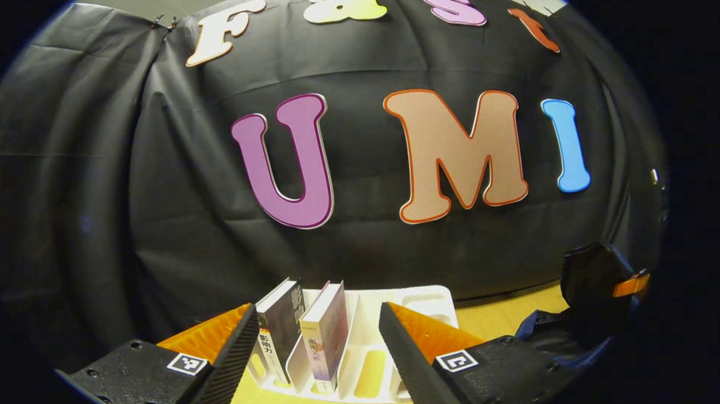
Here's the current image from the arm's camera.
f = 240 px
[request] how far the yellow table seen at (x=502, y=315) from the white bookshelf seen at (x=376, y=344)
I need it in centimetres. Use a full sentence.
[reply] As the crow flies, the yellow table seen at (x=502, y=315) to the white bookshelf seen at (x=376, y=344) is 35.8 centimeters.
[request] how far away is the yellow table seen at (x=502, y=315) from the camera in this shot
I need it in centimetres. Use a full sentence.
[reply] The yellow table seen at (x=502, y=315) has a depth from the camera of 49.4 centimeters.
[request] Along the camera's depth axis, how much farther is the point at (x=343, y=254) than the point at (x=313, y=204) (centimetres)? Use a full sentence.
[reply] The point at (x=343, y=254) is farther from the camera than the point at (x=313, y=204) by 8.1 centimeters.
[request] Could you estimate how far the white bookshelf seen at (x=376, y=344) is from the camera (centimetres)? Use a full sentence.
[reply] The white bookshelf seen at (x=376, y=344) lies at roughly 45.8 centimeters from the camera.
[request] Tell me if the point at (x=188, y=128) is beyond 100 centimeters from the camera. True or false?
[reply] false
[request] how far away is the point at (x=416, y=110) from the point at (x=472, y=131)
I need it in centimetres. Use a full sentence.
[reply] The real-world distance between the point at (x=472, y=131) and the point at (x=416, y=110) is approximately 14.0 centimeters.
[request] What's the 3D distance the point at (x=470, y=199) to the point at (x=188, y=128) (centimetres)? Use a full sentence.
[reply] The estimated distance from the point at (x=188, y=128) to the point at (x=470, y=199) is 77.2 centimeters.
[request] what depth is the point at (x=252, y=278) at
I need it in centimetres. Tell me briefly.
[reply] The point at (x=252, y=278) is at a depth of 61.2 centimeters.
